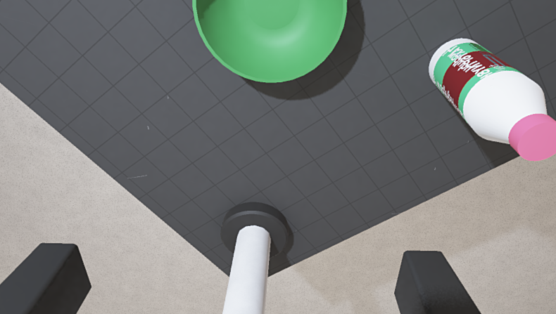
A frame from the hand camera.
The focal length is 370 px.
Which one is deeper in the image, the point at (86, 234) or the bottle at (496, 99)? The point at (86, 234)
Please tell me the depth of the point at (39, 207) as seen from the camera. Report lengths in m. 1.69 m
Please compare the point at (323, 289) and the bowl at (269, 26) and say which is nearer to the camera. The bowl at (269, 26)
Given the point at (12, 125) and the point at (230, 216), return the one farther from the camera. The point at (12, 125)
Roughly how far is the bottle at (496, 99) from the bowl at (269, 26) in the actual scene in m? 0.21 m
How far away from the viewer does the point at (321, 253) sit in m? 1.77 m
